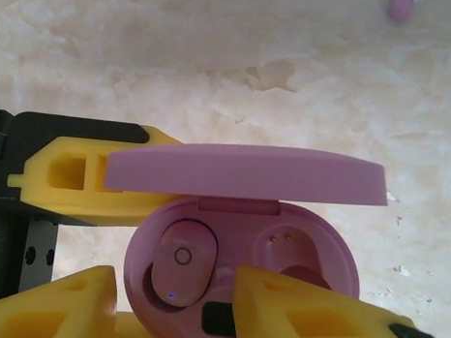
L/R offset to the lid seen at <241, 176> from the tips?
1.2 cm to the right, approximately.
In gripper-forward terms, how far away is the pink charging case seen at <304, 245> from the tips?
That'd be 0.6 cm.
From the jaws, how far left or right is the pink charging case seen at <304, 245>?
Should be 3.2 cm to the right.
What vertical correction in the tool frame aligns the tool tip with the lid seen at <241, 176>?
Roughly 3.7 cm up.
